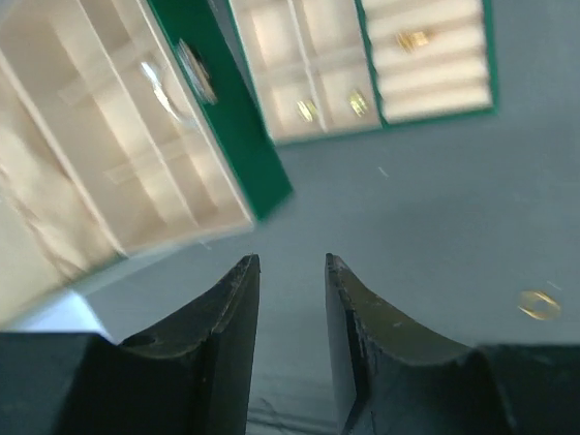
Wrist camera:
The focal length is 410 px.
closest to cam between the spot at pixel <172, 35> and the spot at pixel <244, 112>? Use a full sentence.
Measured from the camera, the closer of the spot at pixel <172, 35> and the spot at pixel <244, 112> is the spot at pixel <172, 35>.
Tell me the distance from the camera to the spot at pixel <32, 244>. (in inches) Use a full sentence.
The camera sees the spot at pixel <32, 244> at a depth of 14.0 in.
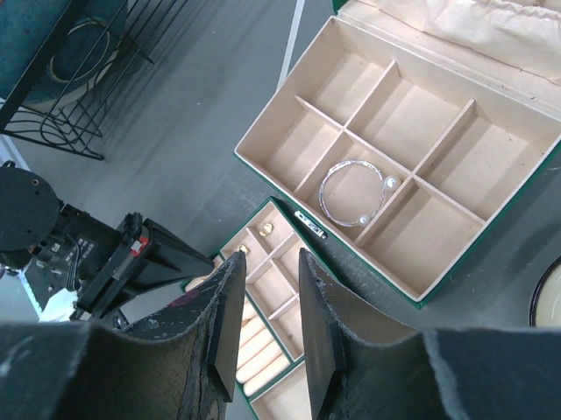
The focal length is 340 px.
closest to cam between the spot at pixel <353, 335> and the spot at pixel <457, 227>? Use a full sentence.
Measured from the camera, the closer of the spot at pixel <353, 335> and the spot at pixel <457, 227> is the spot at pixel <353, 335>.
Tell me the distance from the camera to the spot at pixel <430, 106>. (in inches) Use a full sentence.
The camera sees the spot at pixel <430, 106> at a depth of 13.0 in.
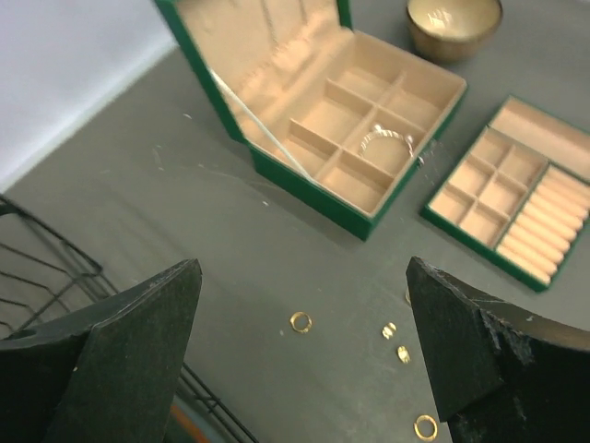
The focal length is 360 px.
closest to cam between the spot at pixel <412, 139> and the spot at pixel <523, 429>? Use a full sentence.
Measured from the camera, the closer of the spot at pixel <412, 139> and the spot at pixel <523, 429> is the spot at pixel <523, 429>.
Tell me the distance from the camera to the spot at pixel <203, 148>. (in inches) Use a full sentence.
The camera sees the spot at pixel <203, 148> at a depth of 19.6 in.
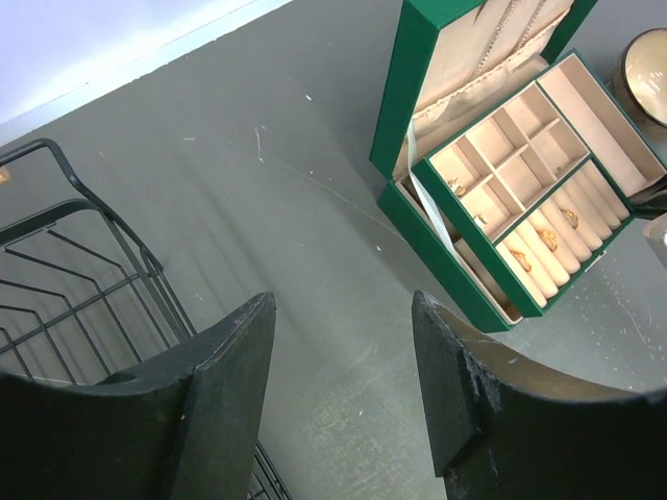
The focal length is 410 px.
closest to cam between the spot at pixel <184, 106> and the spot at pixel <83, 276>? Use a full sentence.
Measured from the camera, the closer of the spot at pixel <184, 106> and the spot at pixel <83, 276> is the spot at pixel <83, 276>.
Tell me the distance from the camera to the spot at pixel <562, 128>. (in inches) Use a full sentence.
The camera sees the spot at pixel <562, 128> at a depth of 14.5 in.
